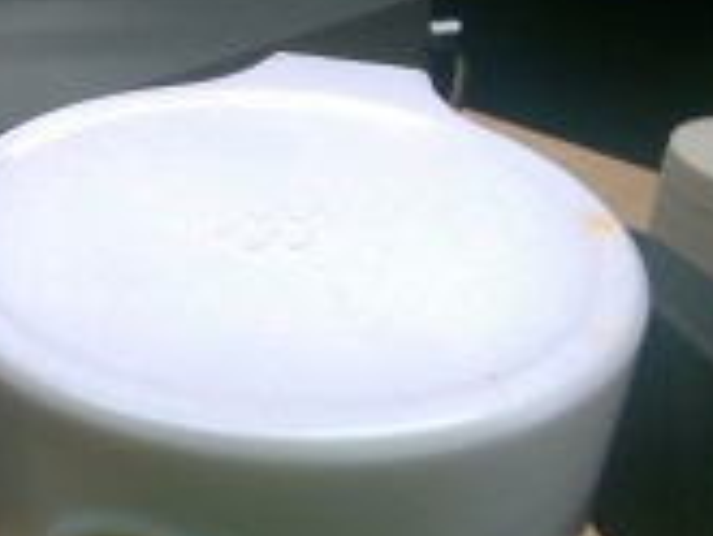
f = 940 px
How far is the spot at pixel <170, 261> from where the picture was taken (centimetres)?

It's 7.5 cm away.

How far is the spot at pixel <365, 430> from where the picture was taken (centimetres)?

It's 6.1 cm away.

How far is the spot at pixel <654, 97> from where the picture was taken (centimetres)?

It's 124.0 cm away.

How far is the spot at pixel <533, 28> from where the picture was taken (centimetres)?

It's 132.7 cm away.

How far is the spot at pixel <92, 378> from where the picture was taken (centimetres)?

It's 6.1 cm away.

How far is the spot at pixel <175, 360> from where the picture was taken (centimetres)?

It's 6.4 cm away.

